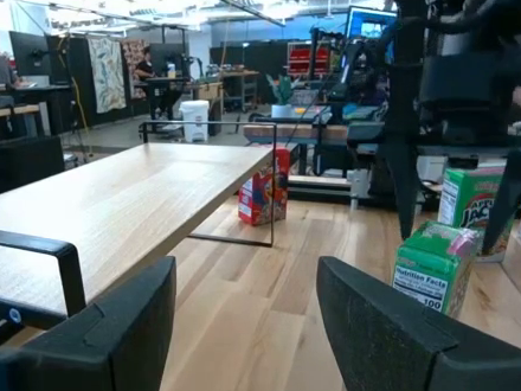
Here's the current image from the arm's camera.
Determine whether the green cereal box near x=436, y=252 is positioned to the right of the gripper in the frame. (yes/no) yes
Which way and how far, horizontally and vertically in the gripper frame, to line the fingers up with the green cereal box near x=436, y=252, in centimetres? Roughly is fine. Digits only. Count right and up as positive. 15, -7
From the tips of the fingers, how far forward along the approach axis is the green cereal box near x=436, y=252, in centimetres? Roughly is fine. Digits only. 15
